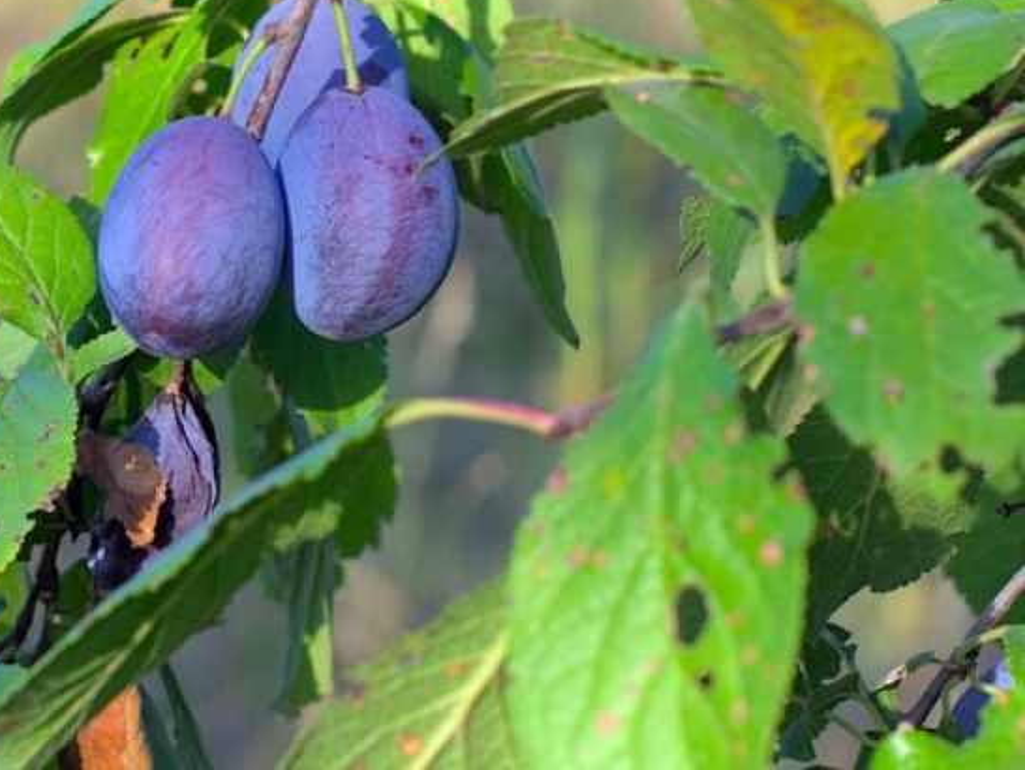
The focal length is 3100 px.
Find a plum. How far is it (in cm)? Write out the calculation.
Pixel: (365, 213)
Edge pixels: (361, 338), (368, 89)
Size in the image = sqrt((368 - 361)**2 + (338 - 89)**2) = 249 px
Actual size ~ 3.8 cm
Depth = focal length * actual size / size in the image = 3100 * 3.8 / 249 = 47.3 cm
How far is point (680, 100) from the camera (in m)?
0.419
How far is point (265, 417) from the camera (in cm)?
60.7
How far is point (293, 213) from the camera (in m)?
0.474
